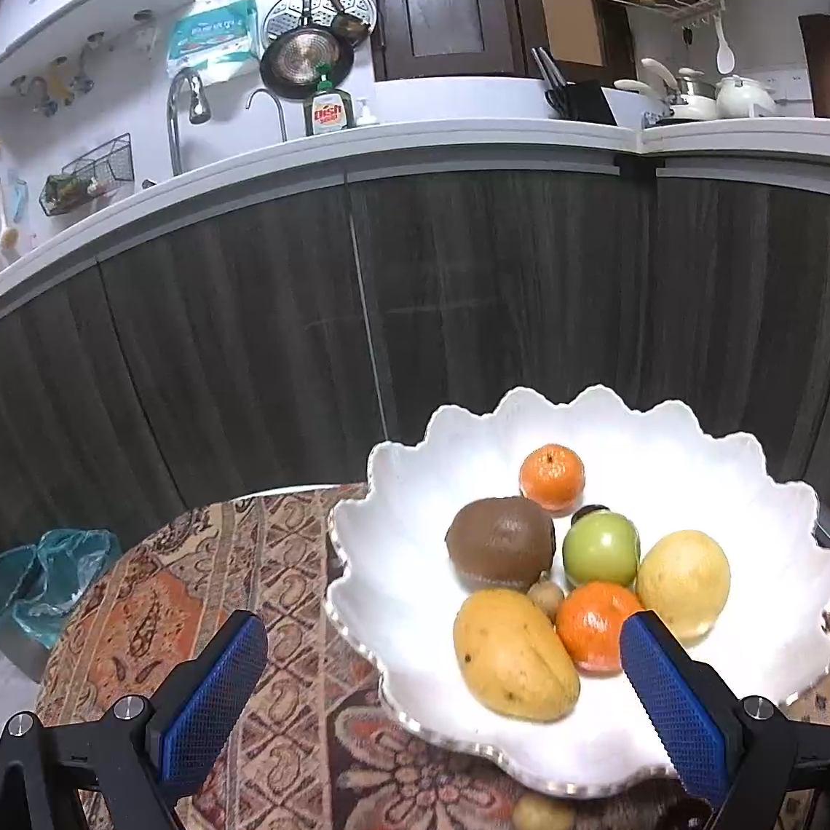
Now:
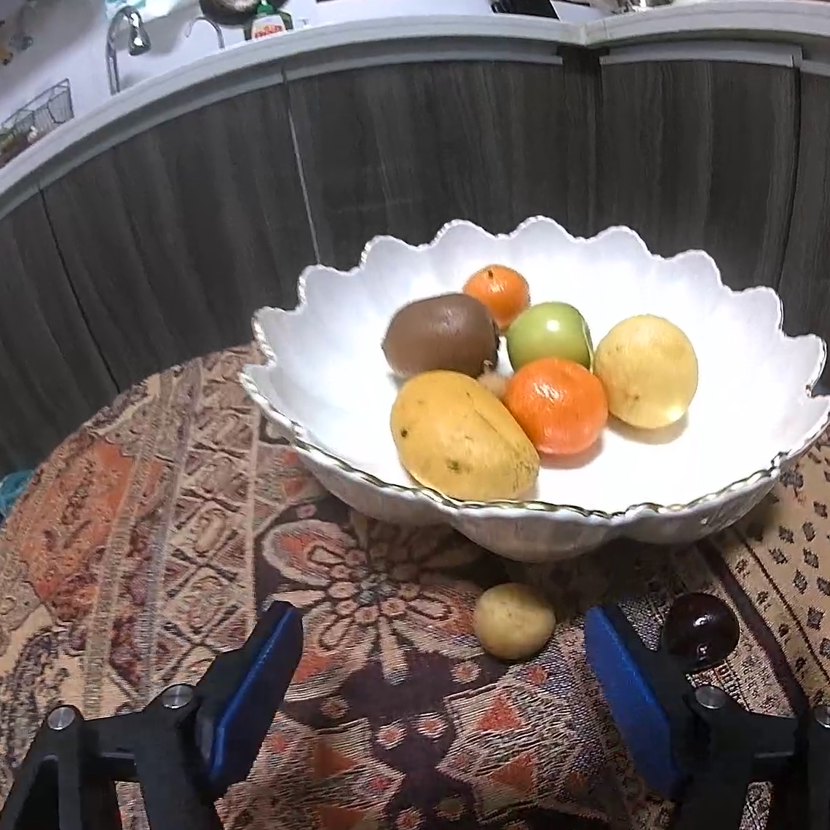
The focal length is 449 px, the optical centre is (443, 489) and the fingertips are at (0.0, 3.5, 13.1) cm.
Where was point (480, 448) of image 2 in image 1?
[533, 685]
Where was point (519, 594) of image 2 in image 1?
[551, 802]
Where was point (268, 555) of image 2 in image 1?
[340, 736]
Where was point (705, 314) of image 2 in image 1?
[747, 503]
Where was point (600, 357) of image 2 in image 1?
[644, 579]
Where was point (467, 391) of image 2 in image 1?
[524, 623]
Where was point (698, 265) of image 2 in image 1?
[746, 449]
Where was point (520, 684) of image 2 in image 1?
out of view
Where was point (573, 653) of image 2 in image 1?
out of view
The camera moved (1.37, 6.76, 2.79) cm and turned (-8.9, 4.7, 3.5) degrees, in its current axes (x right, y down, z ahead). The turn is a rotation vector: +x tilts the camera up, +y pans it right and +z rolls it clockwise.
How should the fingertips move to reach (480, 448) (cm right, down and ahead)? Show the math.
Same point in image 1: (533, 685)
Lens distortion: too large to triangulate
Depth by eye ≈ 16.3 cm
Right of the camera = (x - centre x) * depth / focal length = (480 - 443) * 16.3 / 449 = 1.3 cm
Down from the camera = (y - centre y) * depth / focal length = (448 - 489) * 16.3 / 449 = -1.5 cm
Offset = (right, down, depth) - fingertips = (1.3, -1.5, 16.3) - (0.0, 3.5, 13.1) = (1.3, -5.0, 3.2) cm
Between the fingers? no
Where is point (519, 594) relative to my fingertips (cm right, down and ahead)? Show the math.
Same point in image 1: (551, 802)
Lens distortion: too large to triangulate
Depth by eye ≈ 14.0 cm
Right of the camera = (x - centre x) * depth / focal length = (519 - 443) * 14.0 / 449 = 2.4 cm
Down from the camera = (y - centre y) * depth / focal length = (594 - 489) * 14.0 / 449 = 3.3 cm
Offset = (right, down, depth) - fingertips = (2.4, 3.3, 14.0) - (0.0, 3.5, 13.1) = (2.4, -0.2, 0.9) cm
Between the fingers? maybe
